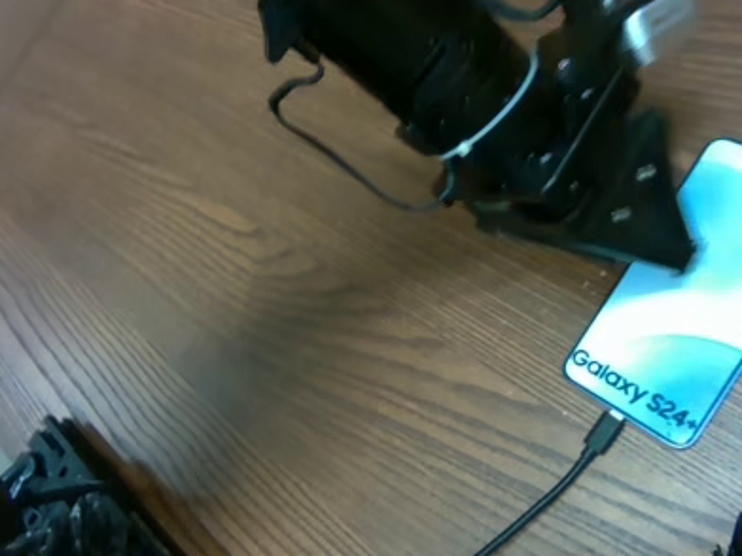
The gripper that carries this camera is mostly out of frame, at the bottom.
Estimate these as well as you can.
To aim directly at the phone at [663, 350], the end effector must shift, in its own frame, down.
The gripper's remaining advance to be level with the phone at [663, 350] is 204 mm.
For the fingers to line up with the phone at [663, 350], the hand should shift 115 mm to the right.
